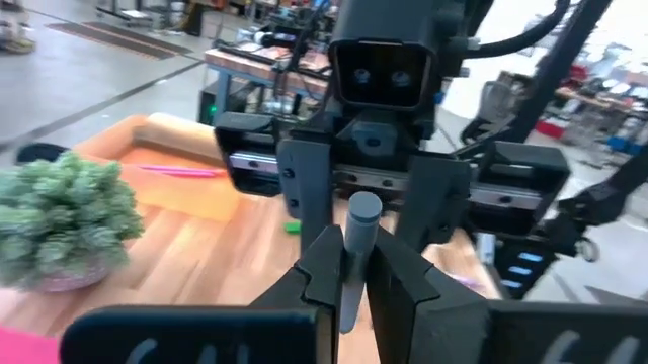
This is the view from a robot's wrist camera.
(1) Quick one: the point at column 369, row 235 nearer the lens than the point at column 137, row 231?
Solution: yes
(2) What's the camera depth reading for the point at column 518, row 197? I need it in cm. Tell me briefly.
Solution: About 16.8 cm from the camera.
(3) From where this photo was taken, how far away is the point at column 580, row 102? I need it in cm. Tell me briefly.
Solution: Depth: 506.3 cm.
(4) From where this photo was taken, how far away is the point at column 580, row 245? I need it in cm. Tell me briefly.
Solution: That's 77.7 cm.
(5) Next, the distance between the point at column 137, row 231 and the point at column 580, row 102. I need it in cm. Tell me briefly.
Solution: The distance is about 643.0 cm.
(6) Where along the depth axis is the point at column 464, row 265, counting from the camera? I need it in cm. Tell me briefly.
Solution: The camera is 62.4 cm from the point at column 464, row 265.
